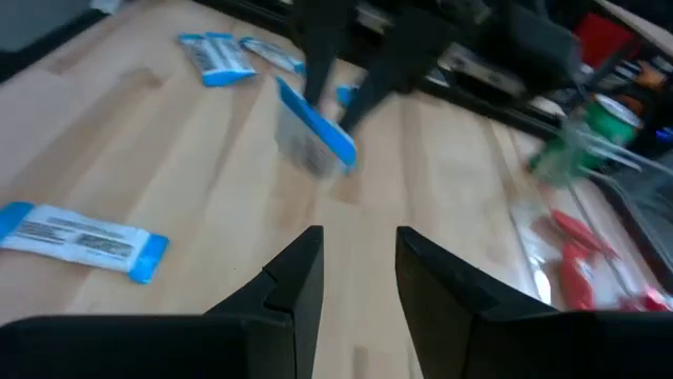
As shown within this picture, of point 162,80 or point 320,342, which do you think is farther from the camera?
point 162,80

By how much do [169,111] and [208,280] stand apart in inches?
7.01

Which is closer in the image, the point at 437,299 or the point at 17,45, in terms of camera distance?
the point at 437,299

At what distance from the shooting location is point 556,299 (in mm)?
339

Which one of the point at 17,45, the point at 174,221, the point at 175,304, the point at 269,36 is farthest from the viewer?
the point at 269,36

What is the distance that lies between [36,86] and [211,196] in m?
0.18

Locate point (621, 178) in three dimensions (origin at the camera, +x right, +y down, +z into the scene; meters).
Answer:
(0.443, -0.014, 0.525)

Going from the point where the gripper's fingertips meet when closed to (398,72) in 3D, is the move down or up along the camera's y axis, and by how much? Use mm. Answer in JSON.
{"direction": "up", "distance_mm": 71}

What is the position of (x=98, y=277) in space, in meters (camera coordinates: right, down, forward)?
(-0.147, 0.056, 0.210)

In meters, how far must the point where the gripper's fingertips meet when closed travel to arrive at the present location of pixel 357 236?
0.20

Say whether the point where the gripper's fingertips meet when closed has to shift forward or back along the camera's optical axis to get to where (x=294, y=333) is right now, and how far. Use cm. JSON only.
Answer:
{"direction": "back", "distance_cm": 4.7}

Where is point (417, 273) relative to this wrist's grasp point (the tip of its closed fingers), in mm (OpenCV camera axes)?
(10, 3, -25)

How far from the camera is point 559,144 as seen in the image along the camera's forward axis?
44.4cm

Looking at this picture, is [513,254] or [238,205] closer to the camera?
[238,205]

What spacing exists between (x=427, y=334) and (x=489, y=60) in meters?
0.15

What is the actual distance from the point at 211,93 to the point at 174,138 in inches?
3.27

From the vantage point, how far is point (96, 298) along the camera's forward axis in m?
0.20

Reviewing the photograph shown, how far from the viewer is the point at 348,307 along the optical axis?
256 mm

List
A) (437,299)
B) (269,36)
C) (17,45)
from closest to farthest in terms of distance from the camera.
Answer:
1. (437,299)
2. (17,45)
3. (269,36)

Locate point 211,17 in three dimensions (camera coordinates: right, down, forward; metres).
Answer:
(-0.171, -0.234, 0.469)

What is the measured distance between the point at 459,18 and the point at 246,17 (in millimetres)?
410

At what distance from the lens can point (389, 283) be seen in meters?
0.28

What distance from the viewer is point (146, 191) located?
26.0cm

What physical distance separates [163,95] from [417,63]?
0.27m

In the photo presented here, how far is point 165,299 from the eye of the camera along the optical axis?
215 mm

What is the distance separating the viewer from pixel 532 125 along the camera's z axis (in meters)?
0.58

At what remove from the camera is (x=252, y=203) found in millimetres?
288
